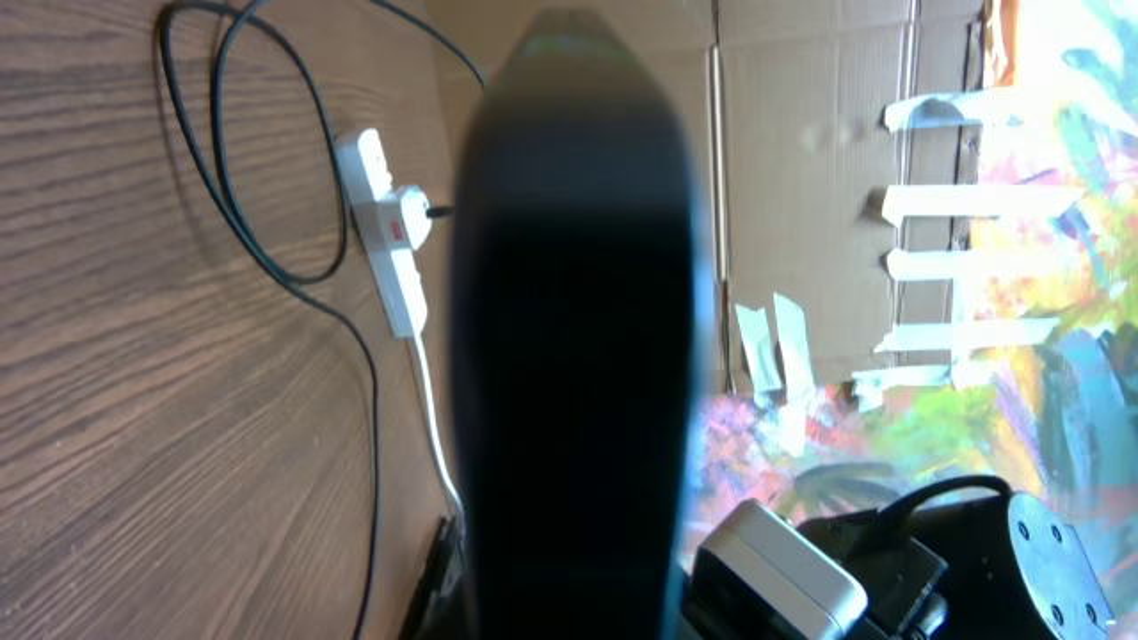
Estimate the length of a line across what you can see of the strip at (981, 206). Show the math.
Real span ≈ 32.2 cm
Edge pixels: (882, 206), (1069, 206)
Apparent span = 1069 - 882 = 187 px
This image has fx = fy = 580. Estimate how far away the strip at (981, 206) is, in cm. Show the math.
Depth = focal length × real span / apparent span = 580 × 32.2 / 187 = 99.9 cm
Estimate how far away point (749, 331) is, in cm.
106.6
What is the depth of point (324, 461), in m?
0.426
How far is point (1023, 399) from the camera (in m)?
1.118
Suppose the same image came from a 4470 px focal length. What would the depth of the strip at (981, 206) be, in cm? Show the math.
Depth = focal length × real span / apparent span = 4470 × 32.2 / 187 = 769.7 cm
